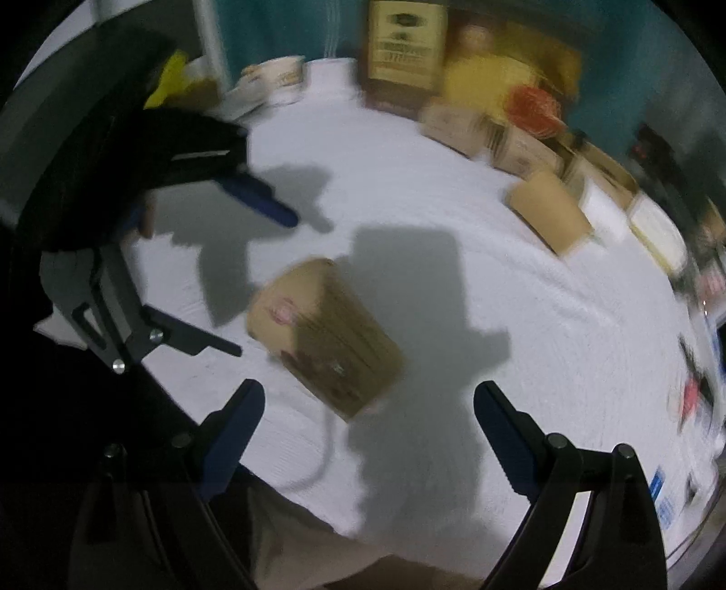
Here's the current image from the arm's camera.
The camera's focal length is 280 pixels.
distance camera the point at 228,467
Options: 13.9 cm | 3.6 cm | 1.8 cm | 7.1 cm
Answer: 7.1 cm
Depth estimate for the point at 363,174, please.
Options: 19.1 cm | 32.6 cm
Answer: 32.6 cm
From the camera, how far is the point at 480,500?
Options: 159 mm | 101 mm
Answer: 159 mm
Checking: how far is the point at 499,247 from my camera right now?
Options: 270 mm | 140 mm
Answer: 270 mm
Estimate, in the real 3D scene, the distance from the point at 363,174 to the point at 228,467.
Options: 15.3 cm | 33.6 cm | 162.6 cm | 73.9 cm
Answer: 33.6 cm
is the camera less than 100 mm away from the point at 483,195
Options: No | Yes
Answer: No
